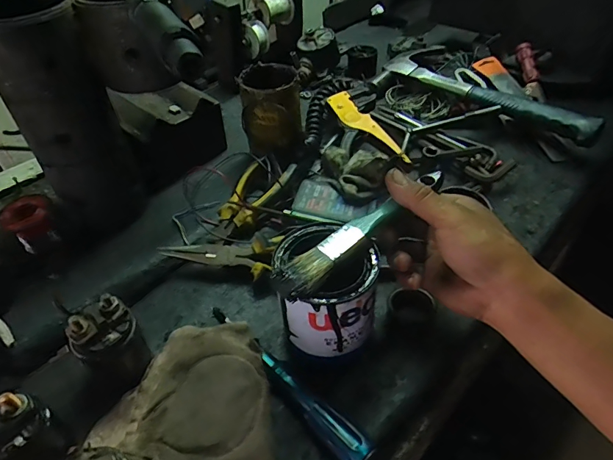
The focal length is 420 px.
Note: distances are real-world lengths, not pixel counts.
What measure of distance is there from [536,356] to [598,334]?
0.141 feet

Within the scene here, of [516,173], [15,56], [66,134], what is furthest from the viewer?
[516,173]

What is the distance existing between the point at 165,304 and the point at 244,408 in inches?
5.97

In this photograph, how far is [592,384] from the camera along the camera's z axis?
291 millimetres

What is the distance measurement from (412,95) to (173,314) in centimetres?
51.7

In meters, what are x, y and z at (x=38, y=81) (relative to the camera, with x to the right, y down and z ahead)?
(-0.238, -0.132, 0.371)

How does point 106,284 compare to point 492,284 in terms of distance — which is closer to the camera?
point 492,284

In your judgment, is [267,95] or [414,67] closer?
[267,95]

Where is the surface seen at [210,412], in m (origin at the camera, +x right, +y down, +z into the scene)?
(-0.076, 0.144, 0.329)

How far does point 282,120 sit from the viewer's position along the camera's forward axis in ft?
1.690

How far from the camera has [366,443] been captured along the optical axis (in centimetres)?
30.3

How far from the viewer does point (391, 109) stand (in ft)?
2.097

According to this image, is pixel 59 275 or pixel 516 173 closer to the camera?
pixel 59 275

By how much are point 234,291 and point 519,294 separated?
26.5cm

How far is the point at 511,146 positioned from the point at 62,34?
562mm

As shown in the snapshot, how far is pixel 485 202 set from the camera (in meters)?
0.493

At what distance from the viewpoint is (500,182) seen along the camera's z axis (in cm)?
53.8

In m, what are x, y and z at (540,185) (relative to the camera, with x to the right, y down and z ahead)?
(0.298, -0.057, 0.531)

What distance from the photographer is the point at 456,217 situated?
0.309 m

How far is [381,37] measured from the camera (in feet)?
2.783

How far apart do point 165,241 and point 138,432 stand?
213 millimetres

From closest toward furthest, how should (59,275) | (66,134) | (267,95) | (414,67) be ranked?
(66,134) → (59,275) → (267,95) → (414,67)

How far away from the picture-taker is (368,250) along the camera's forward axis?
33.2 centimetres
